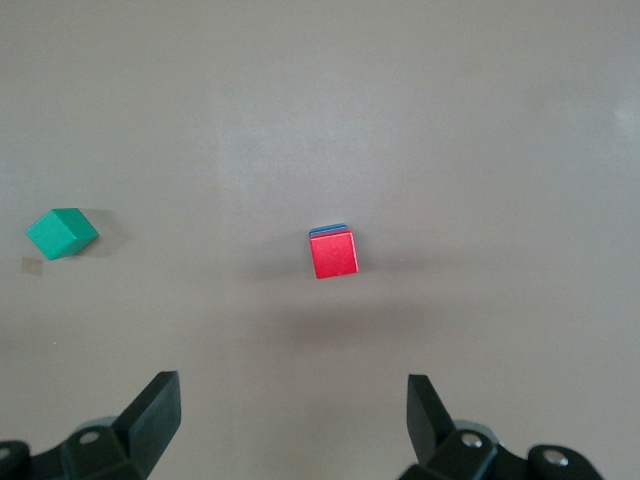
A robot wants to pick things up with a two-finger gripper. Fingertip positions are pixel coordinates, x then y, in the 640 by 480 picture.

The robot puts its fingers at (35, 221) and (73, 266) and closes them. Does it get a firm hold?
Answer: Yes

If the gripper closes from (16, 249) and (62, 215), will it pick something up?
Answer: No

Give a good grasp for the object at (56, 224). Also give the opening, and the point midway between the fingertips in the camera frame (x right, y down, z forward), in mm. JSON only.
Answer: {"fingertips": [[61, 264], [72, 202]], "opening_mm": 89, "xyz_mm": [-351, -11, 527]}

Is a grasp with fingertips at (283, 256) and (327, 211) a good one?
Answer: No

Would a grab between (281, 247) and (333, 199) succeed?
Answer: No

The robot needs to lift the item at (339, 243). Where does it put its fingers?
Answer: [[305, 257], [362, 247]]

